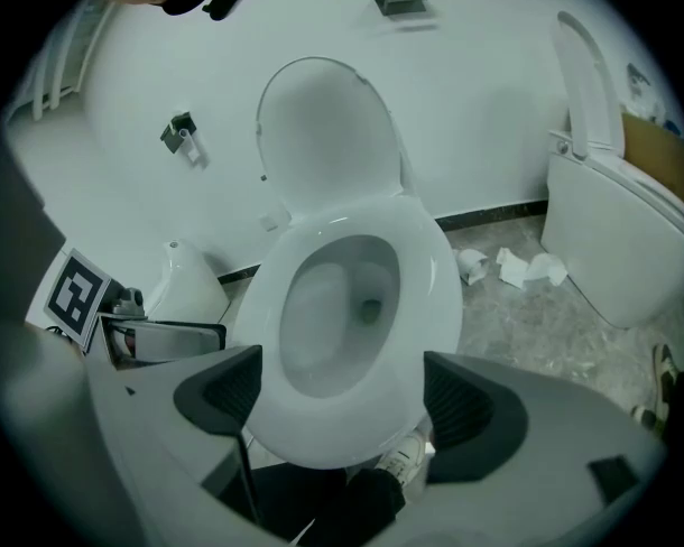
Does this frame include the seat? True or false?
=> true
Give me the depth of the lid at column 323, row 132. No need to be exact. Reply in plain English.
=> Maybe 0.34 m.
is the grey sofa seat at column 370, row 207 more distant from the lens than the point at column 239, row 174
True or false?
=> There isn't a grey sofa seat in this view.
